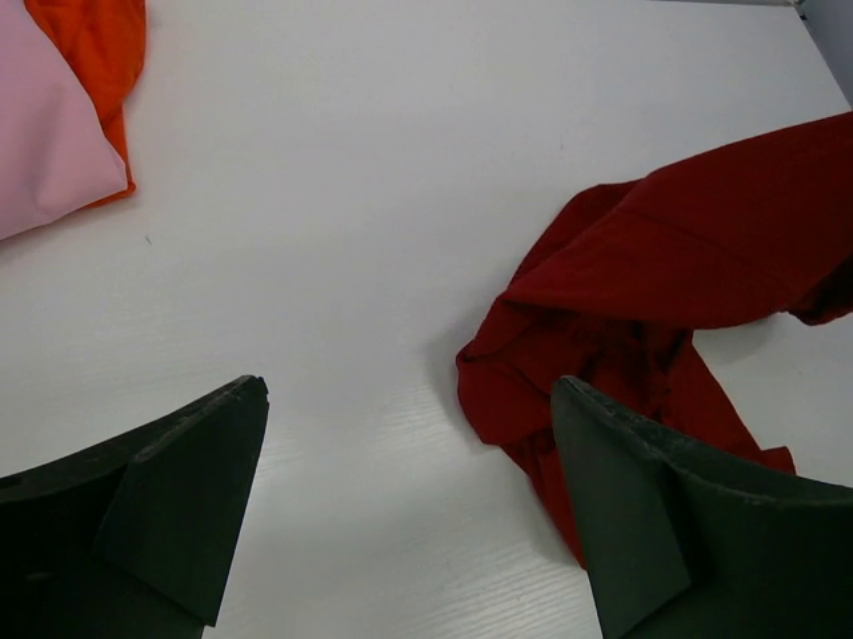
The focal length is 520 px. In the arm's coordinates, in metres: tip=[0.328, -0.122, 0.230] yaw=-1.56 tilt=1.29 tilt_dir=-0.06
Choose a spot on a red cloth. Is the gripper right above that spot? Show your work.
Red cloth: pixel (733, 236)
Where the gripper would land: (335, 471)
Gap right in the picture ≈ 0.223 m
Gap up in the picture ≈ 0.134 m
Picture right, in the arm's axes = (cos(yaw), sin(yaw)) = (cos(-1.56), sin(-1.56)) = (0.011, -1.000)
Picture up, in the arm's axes = (-sin(yaw), cos(yaw)) = (1.000, 0.011)
Move = gap right * picture right + gap up * picture up = 0.223 * (0.011, -1.000) + 0.134 * (1.000, 0.011) = (0.136, -0.222) m
Goal = tip + move = (0.328, -0.122) + (0.136, -0.222) = (0.464, -0.344) m
Length of the move = sqrt(0.136^2 + (-0.222)^2) = 0.260 m
Lined up (within 0.02 m)? 0.260 >= 0.02, so no
